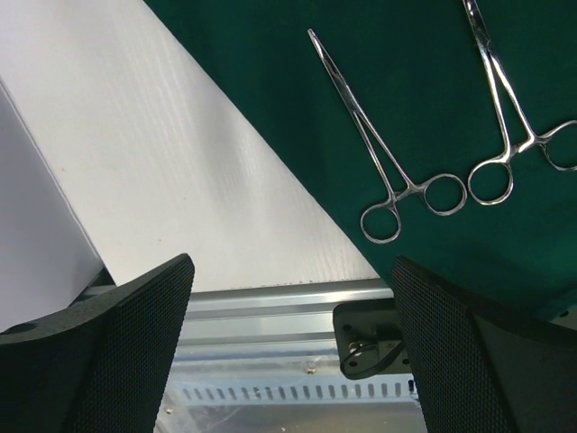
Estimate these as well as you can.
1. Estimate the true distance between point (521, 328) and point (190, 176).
Looks like 7.2 inches.
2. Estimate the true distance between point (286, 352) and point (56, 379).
Looks like 9.1 inches.
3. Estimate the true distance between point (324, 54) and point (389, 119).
Looks like 1.9 inches.
